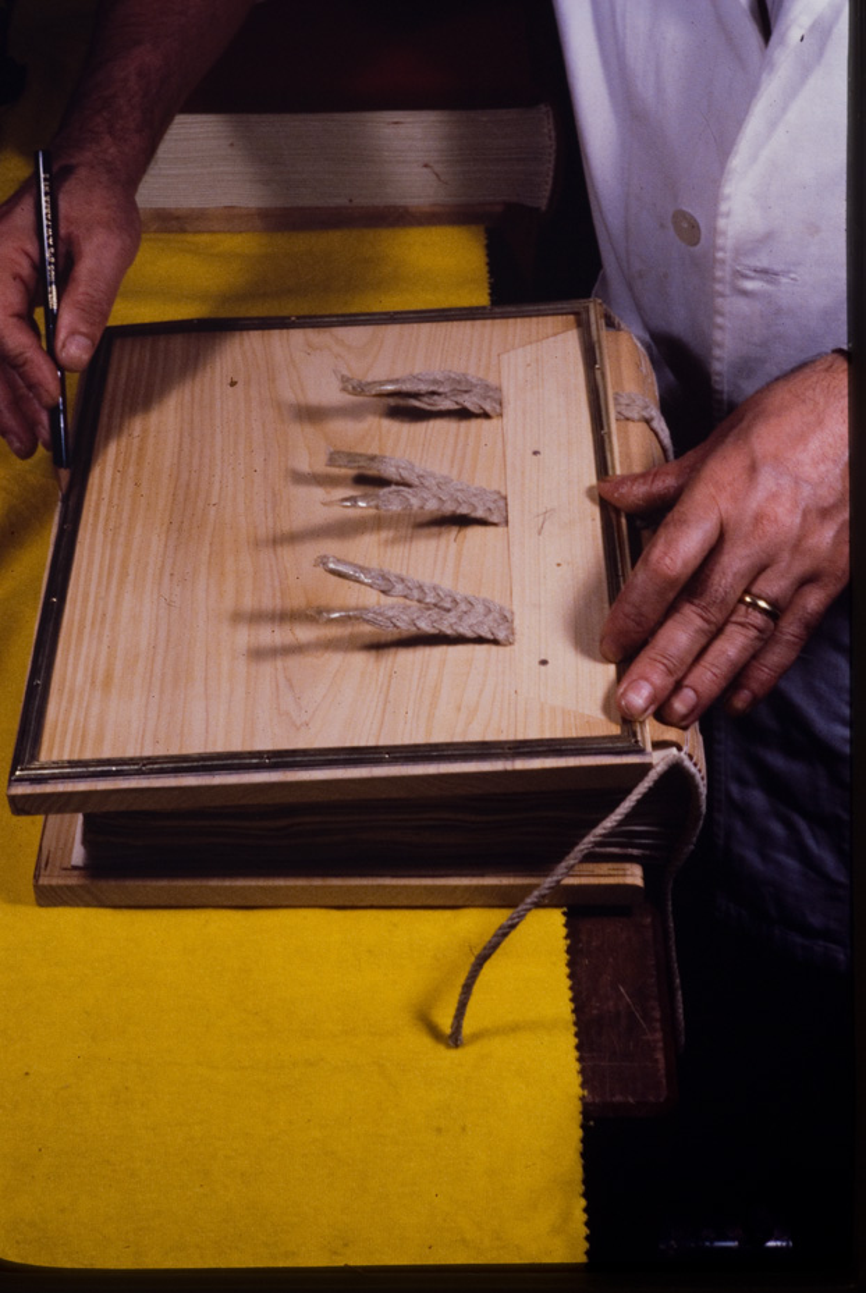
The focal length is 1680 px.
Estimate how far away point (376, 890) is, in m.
0.82
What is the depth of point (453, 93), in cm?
110.9
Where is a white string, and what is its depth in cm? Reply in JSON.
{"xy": [577, 858], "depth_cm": 76.5}
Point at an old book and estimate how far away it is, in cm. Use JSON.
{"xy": [309, 697], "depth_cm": 78.2}
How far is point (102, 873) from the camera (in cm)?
82.0
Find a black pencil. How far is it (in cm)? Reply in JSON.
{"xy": [50, 294], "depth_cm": 89.6}
